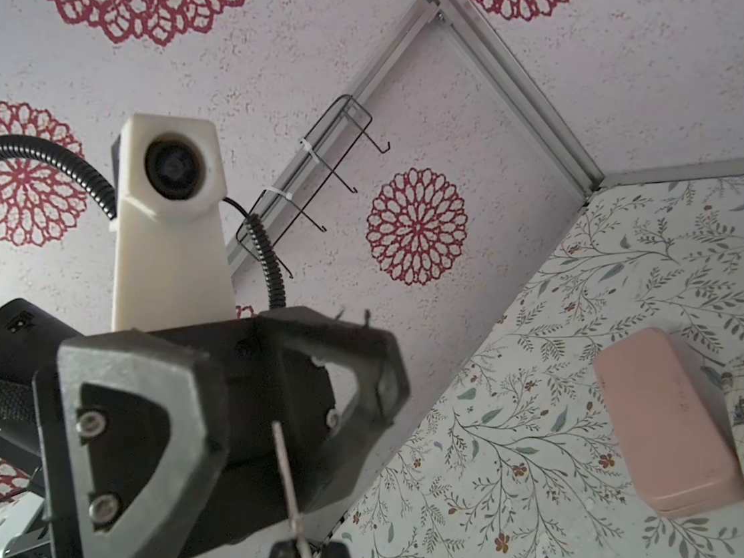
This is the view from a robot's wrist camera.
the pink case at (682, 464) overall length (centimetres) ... 16.0
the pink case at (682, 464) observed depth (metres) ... 0.341
